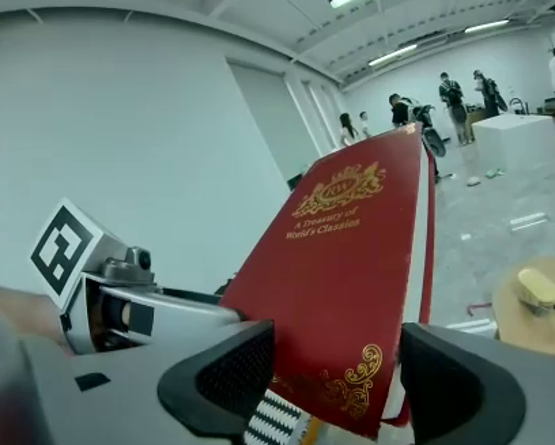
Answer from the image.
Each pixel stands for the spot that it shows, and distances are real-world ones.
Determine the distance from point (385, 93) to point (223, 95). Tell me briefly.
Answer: Approximately 14 ft.
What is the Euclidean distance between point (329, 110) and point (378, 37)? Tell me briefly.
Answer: ~6 ft
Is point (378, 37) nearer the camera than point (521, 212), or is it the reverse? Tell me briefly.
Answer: Point (521, 212), I think.
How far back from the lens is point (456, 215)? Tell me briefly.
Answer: Roughly 5 ft from the viewpoint.
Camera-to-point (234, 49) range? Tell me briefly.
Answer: The camera is 6 ft from point (234, 49).
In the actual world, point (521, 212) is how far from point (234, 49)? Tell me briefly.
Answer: I get 11 ft.
